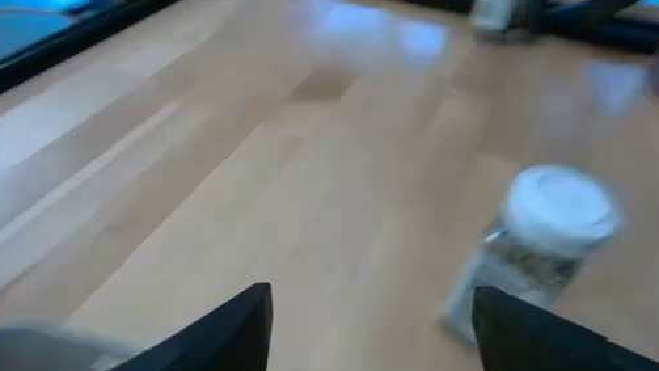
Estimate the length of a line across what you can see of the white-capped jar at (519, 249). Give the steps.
True size ≈ 4.3 cm
Edges: (491, 223), (562, 289)
Size in pixels = √((562 - 491)² + (289 - 223)²) = 97 px
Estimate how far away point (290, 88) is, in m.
0.433
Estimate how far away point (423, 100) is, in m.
0.430
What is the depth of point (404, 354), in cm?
24.5
